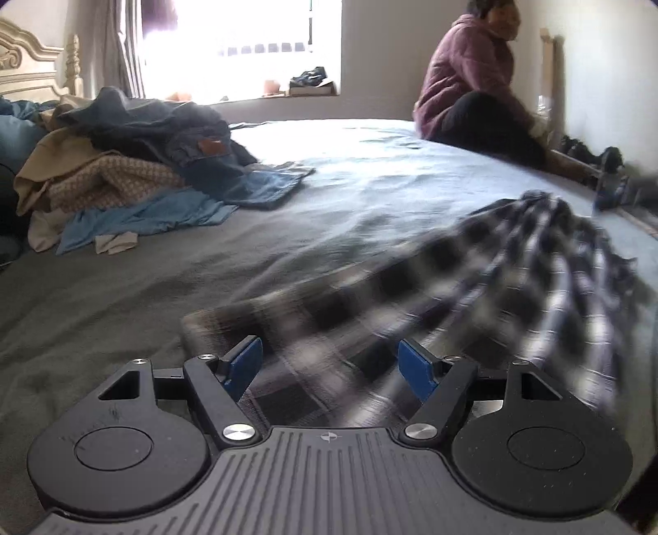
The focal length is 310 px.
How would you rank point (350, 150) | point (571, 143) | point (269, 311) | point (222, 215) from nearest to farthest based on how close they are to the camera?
point (269, 311) → point (222, 215) → point (350, 150) → point (571, 143)

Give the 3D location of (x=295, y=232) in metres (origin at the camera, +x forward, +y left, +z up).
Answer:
(0.365, 0.041, 0.047)

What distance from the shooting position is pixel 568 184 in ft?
2.224

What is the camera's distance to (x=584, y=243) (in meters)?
0.302

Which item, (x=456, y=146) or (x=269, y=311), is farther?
(x=456, y=146)

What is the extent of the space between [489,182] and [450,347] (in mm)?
509

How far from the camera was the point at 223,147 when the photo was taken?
529 mm

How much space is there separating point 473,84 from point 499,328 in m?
0.972

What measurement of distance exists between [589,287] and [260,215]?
16.54 inches

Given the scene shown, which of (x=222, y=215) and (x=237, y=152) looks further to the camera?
(x=237, y=152)

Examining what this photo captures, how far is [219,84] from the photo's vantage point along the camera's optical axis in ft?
7.302

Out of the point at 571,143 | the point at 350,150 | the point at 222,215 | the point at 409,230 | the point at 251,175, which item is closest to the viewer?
the point at 409,230

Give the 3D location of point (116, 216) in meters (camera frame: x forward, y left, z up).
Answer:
(0.408, 0.346, 0.089)

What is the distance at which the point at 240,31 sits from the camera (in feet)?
6.645

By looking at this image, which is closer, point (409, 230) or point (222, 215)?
point (409, 230)

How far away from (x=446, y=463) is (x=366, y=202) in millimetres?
416

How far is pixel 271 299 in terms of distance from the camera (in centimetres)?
23.2

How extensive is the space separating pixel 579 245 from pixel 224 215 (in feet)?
1.594

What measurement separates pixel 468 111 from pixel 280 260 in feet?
2.696

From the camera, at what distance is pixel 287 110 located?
2.042 meters

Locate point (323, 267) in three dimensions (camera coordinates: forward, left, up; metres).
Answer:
(0.296, 0.007, 0.005)

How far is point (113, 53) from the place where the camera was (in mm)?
1228

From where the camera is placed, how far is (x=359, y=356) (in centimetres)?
20.2
